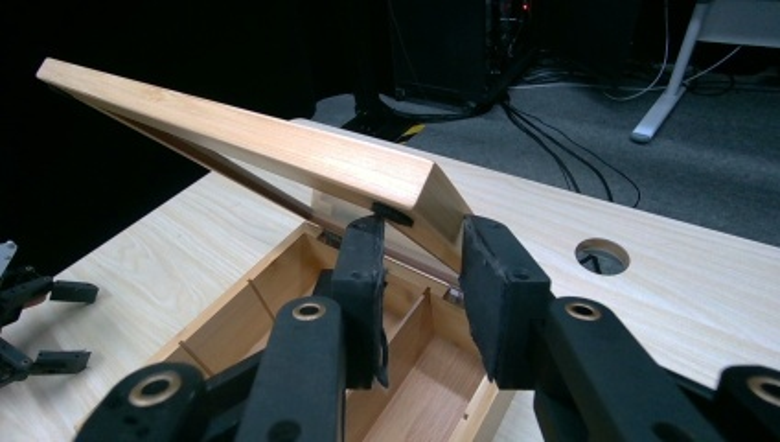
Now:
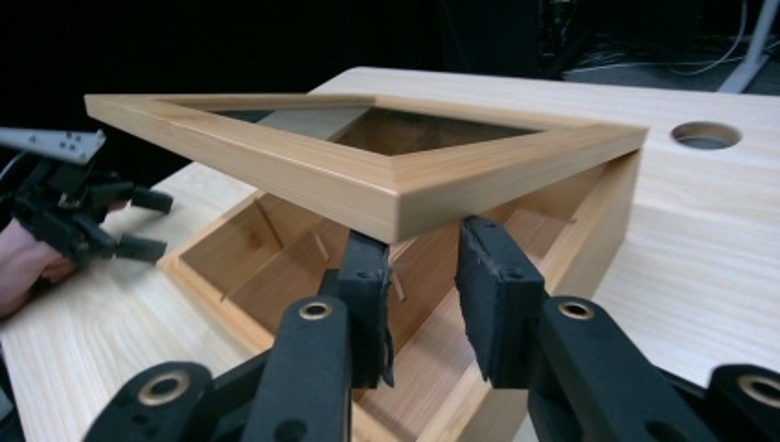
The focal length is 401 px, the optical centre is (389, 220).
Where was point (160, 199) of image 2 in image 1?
[85, 289]
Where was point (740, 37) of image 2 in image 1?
[664, 66]
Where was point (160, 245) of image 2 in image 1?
[83, 355]
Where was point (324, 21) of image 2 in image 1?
[271, 31]
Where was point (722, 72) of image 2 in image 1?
[648, 100]
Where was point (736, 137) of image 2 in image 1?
[627, 259]
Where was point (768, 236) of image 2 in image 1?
hidden
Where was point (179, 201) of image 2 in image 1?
[106, 286]
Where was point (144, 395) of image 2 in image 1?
on the gripper
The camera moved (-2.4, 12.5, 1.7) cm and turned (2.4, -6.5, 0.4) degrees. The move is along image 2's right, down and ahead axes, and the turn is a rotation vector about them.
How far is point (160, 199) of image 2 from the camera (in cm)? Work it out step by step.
Same point in image 1: (85, 289)
Lens distortion: small
Corrected for the turn = (85, 289) rotated by (-2.4, 6.5, -0.4) degrees = (150, 303)
Shift in y = 303 - 199 = 104 px
Pixels from centre = 303 - 220 = 83 px
Depth = (focal length * move down - pixels from centre * move ahead) / shift = (401 * 12.5 - 83 * 1.7) / 104 = (5012.5 - 141.1) / 104 = 4871.4 / 104 = 46.8 cm
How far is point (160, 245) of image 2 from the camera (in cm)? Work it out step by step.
Same point in image 1: (83, 355)
Lens distortion: small
Corrected for the turn = (83, 355) rotated by (-2.4, 6.5, -0.4) degrees = (147, 365)
Shift in y = 365 - 245 = 120 px
Pixels from centre = 365 - 220 = 145 px
Depth = (focal length * move down - pixels from centre * move ahead) / shift = (401 * 12.5 - 145 * 1.7) / 120 = (5012.5 - 246.5) / 120 = 4766 / 120 = 39.7 cm
